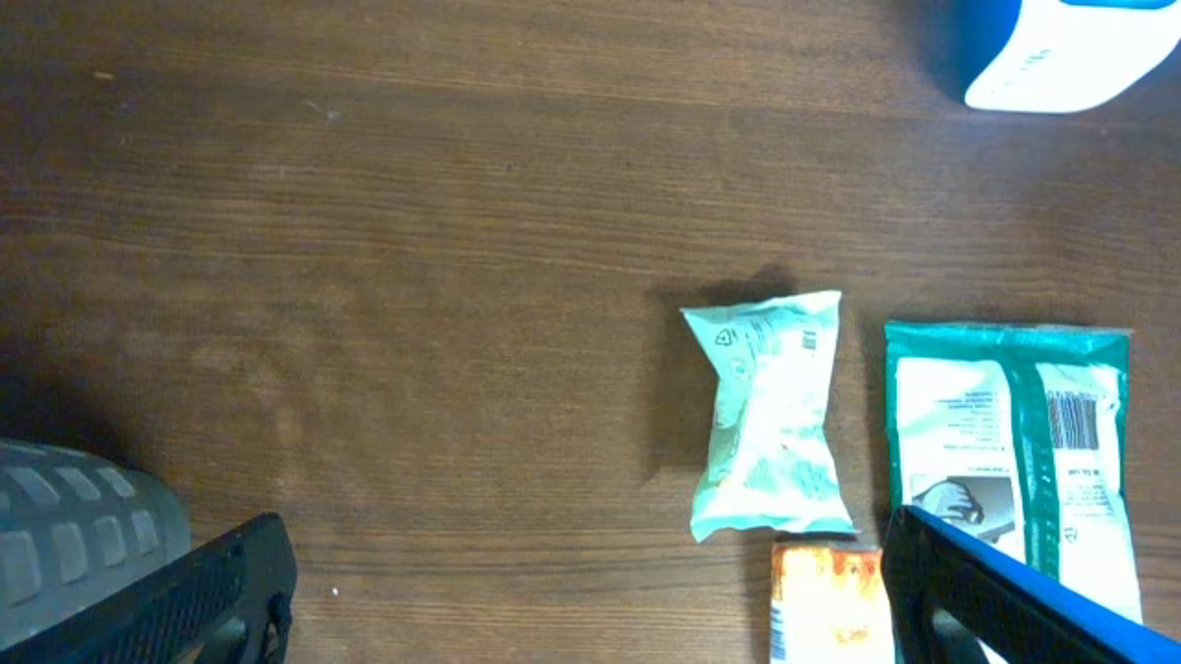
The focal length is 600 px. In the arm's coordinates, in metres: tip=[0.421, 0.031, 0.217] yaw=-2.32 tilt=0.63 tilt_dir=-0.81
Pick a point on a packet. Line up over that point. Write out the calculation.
Packet: pixel (768, 340)
Going straight down, the gripper lands at: (568, 468)
Gap right in the picture ~ 0.096 m
Gap up in the picture ~ 0.064 m
Picture right, in the arm's axes = (cos(yaw), sin(yaw)) = (cos(-2.32), sin(-2.32)) = (-0.681, -0.732)
Picture up, in the arm's axes = (-sin(yaw), cos(yaw)) = (0.732, -0.681)
Move = gap right * picture right + gap up * picture up = 0.096 * (-0.681, -0.732) + 0.064 * (0.732, -0.681) = (-0.019, -0.114) m
New position = tip + move = (0.421, 0.031) + (-0.019, -0.114) = (0.402, -0.083) m
Length of the move = sqrt((-0.019)**2 + (-0.114)**2) = 0.116 m
Already lined up (within 0.02 m)? 0.116 >= 0.02, so no
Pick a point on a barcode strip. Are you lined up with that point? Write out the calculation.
Barcode strip: pixel (1073, 404)
Going straight down, the gripper lands at: (568, 468)
Gap right in the picture ~ 0.275 m
Gap up in the picture ~ 0.036 m
Picture right, in the arm's axes = (cos(yaw), sin(yaw)) = (cos(-2.32), sin(-2.32)) = (-0.681, -0.732)
Picture up, in the arm's axes = (-sin(yaw), cos(yaw)) = (0.732, -0.681)
Move = gap right * picture right + gap up * picture up = 0.275 * (-0.681, -0.732) + 0.036 * (0.732, -0.681) = (-0.161, -0.226) m
New position = tip + move = (0.421, 0.031) + (-0.161, -0.226) = (0.260, -0.195) m
Length of the move = sqrt((-0.161)**2 + (-0.226)**2) = 0.277 m
Lined up (within 0.02 m)? 0.277 >= 0.02, so no
